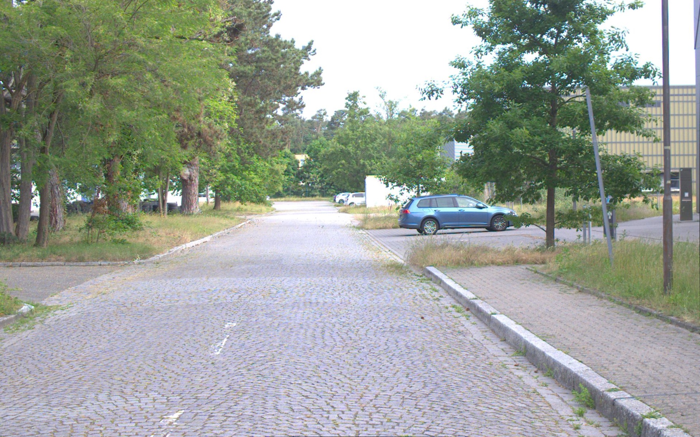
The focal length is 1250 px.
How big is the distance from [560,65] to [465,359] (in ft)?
47.1

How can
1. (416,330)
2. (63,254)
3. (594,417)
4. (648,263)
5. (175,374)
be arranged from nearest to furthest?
(594,417)
(175,374)
(416,330)
(648,263)
(63,254)

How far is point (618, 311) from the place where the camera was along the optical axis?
1473cm

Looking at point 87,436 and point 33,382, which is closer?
point 87,436

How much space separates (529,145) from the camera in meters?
24.0

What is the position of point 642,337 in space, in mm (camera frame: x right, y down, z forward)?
(2911, 1206, 12332)

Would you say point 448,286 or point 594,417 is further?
point 448,286

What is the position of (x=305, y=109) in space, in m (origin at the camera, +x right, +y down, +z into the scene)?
(-2.44, -6.02, 71.94)

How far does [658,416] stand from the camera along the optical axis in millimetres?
8170

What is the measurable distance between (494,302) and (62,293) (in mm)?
7700

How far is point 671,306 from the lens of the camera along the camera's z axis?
46.2 feet

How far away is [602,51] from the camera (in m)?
24.2

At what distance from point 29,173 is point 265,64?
95.9ft

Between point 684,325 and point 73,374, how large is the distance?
6202 millimetres

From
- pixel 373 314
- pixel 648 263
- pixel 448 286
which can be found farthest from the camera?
pixel 448 286

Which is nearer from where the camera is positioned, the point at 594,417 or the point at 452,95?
the point at 594,417

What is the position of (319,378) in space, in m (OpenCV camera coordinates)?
(-0.23, 1.35, 10.25)

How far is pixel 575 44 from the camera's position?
26.5 m

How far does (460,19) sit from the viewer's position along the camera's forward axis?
2740 cm

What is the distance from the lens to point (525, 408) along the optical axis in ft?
30.7

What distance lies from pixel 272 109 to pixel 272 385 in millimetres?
50591

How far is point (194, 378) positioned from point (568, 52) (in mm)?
17054

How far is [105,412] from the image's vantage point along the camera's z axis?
877 centimetres
